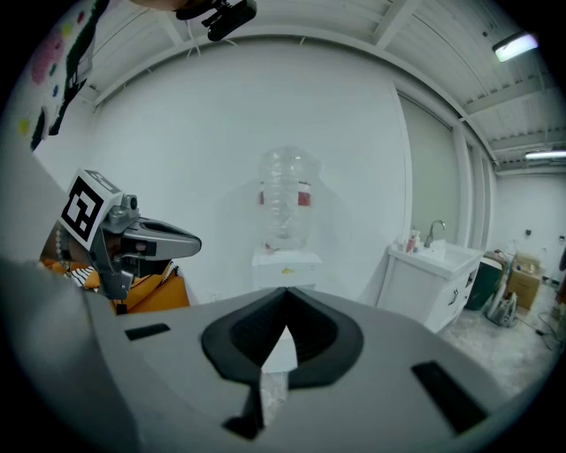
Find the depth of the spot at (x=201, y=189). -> The distance between the lens and the spot at (x=201, y=189) is 0.767 m.
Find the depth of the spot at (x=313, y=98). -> The distance between the lens and the spot at (x=313, y=98) is 0.737 m.
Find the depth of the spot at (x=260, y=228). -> The distance between the lens and the spot at (x=260, y=228) is 0.602 m.
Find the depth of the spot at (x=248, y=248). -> The distance between the lens and the spot at (x=248, y=248) is 0.823 m.
